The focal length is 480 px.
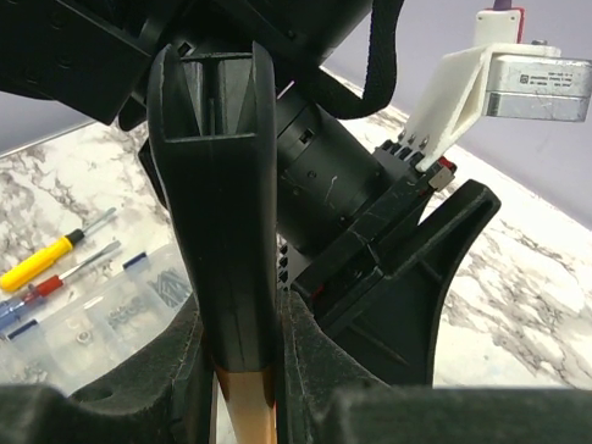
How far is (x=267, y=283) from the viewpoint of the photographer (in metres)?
0.085

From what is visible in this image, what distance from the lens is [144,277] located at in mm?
480

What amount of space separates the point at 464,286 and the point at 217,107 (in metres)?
0.505

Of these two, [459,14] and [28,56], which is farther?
[459,14]

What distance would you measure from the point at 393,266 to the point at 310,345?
0.103m

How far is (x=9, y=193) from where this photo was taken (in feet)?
1.902

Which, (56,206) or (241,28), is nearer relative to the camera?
(241,28)

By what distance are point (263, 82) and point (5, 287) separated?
505mm

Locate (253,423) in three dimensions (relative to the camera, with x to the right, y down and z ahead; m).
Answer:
(-0.012, 0.057, 0.133)

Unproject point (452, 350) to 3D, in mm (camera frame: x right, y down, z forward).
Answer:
(155, 128, 477)

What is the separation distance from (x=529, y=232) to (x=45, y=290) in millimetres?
560

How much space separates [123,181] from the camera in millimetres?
608

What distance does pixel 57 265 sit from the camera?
1.663 ft

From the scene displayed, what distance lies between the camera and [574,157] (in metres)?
0.601

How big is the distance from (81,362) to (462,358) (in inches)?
14.37

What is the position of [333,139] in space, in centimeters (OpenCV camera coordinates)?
(1.6, -3.4, 20.2)

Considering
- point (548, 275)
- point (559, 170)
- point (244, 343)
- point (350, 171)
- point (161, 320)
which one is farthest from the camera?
point (559, 170)

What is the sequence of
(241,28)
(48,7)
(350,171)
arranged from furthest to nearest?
1. (350,171)
2. (241,28)
3. (48,7)

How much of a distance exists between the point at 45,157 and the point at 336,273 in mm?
565

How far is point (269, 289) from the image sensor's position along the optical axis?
0.087 metres

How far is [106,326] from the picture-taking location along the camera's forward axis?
1.500 ft

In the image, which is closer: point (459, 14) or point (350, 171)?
point (350, 171)

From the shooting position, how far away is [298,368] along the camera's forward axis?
0.272 feet
